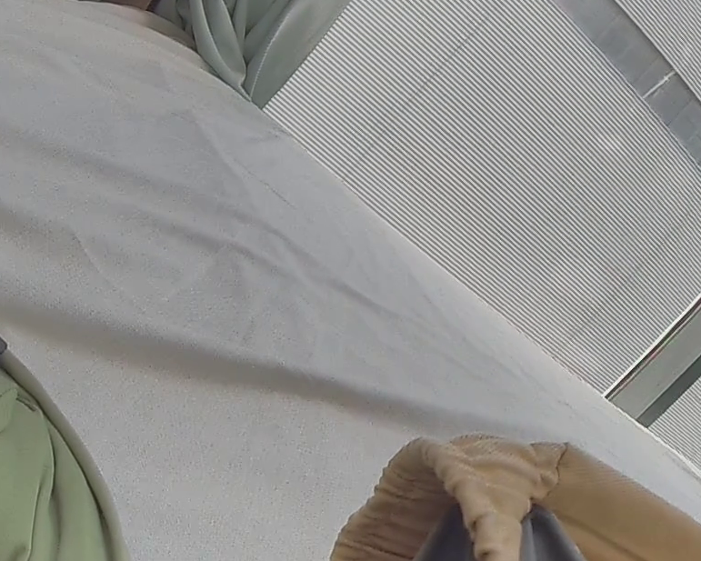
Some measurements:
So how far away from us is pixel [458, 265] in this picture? Roughly 116.6 centimeters.
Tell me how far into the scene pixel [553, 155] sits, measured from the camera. Roughly 105.7 centimeters.
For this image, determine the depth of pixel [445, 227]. Roughly 113.7 centimeters.
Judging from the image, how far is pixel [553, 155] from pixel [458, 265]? Roughly 36.6 centimeters.
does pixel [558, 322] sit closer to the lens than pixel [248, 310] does No.
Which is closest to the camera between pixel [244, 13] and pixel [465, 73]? Pixel [244, 13].
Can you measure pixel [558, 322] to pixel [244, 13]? Roughly 107.0 centimeters.
